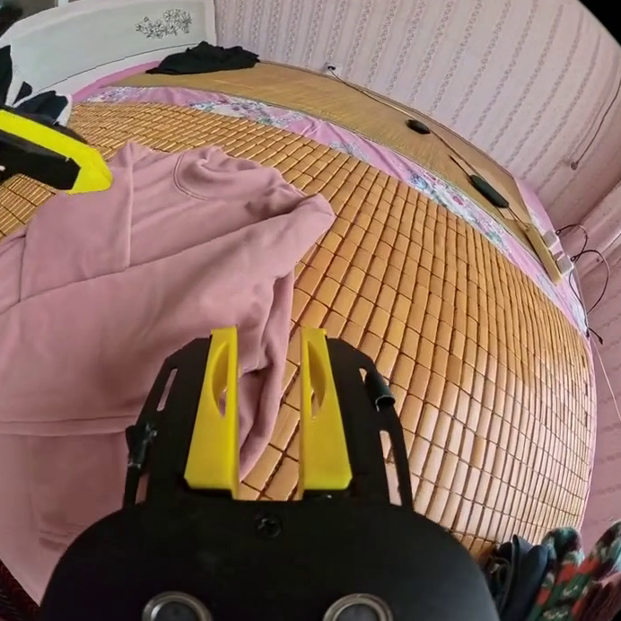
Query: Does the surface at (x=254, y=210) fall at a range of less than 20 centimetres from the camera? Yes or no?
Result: no
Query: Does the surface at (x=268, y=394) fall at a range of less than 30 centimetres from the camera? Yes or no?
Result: yes
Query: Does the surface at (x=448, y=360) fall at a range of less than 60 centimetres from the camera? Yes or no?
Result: yes
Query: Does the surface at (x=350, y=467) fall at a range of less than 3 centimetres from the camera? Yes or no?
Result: no
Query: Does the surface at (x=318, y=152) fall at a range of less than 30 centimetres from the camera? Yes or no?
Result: no
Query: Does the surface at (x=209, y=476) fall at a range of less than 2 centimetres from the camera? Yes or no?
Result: no
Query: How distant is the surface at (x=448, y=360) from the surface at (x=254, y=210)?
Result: ~31.1 centimetres
